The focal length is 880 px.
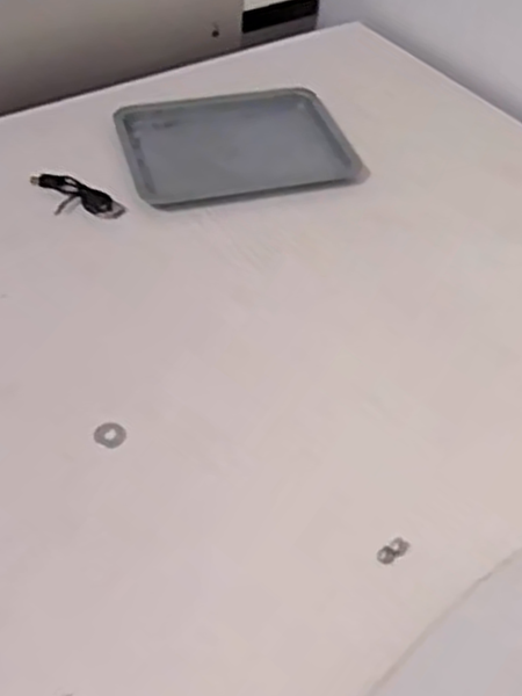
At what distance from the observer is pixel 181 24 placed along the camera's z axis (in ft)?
2.556

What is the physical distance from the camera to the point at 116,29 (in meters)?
0.745

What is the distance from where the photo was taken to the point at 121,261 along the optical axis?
0.577 metres

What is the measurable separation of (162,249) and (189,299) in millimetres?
46

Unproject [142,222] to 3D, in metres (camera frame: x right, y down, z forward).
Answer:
(-0.082, -0.086, 0.604)

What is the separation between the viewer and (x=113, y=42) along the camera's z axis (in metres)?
0.751

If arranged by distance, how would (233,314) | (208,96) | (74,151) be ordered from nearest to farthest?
1. (233,314)
2. (74,151)
3. (208,96)

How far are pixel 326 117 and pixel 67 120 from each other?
202 millimetres

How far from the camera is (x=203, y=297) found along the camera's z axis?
566mm

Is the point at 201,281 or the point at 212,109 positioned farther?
the point at 212,109

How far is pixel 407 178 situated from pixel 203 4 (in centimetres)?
28.2

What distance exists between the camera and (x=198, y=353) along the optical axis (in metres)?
0.544

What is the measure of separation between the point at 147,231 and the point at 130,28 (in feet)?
0.838

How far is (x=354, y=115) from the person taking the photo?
694 millimetres

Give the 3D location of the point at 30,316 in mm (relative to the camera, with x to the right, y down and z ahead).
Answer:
(-140, -20, 549)

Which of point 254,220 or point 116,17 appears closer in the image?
point 254,220

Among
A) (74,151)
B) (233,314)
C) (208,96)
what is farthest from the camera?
(208,96)

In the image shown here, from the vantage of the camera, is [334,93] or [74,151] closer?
[74,151]

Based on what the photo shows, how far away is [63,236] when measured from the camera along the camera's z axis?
592mm

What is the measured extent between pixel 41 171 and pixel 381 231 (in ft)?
0.799

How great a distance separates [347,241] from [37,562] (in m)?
0.275

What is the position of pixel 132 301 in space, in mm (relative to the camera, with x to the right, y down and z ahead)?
(-81, -30, 562)

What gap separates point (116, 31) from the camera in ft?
2.448
